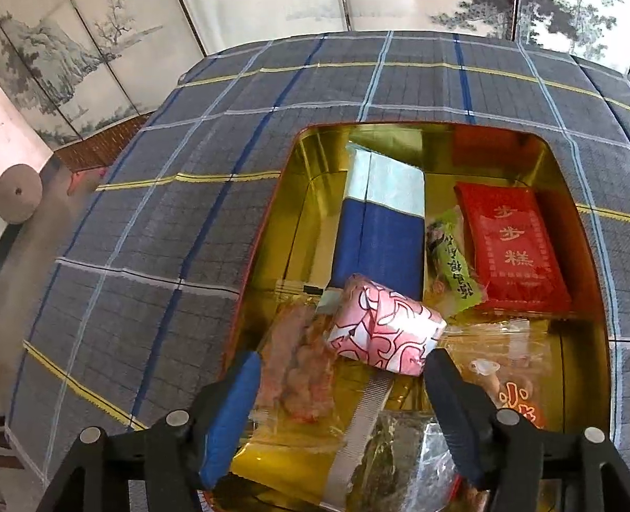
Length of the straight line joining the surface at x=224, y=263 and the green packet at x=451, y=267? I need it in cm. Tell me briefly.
Around 15.4 centimeters, point to point.

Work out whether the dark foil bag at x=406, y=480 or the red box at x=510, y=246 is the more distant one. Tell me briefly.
The more distant is the red box.

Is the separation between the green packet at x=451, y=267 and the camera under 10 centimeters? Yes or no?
no

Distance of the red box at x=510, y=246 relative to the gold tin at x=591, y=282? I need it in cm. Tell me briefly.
Somewhere around 5.6 centimeters.

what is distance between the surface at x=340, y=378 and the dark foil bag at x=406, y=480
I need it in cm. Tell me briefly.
roughly 5.7 centimeters

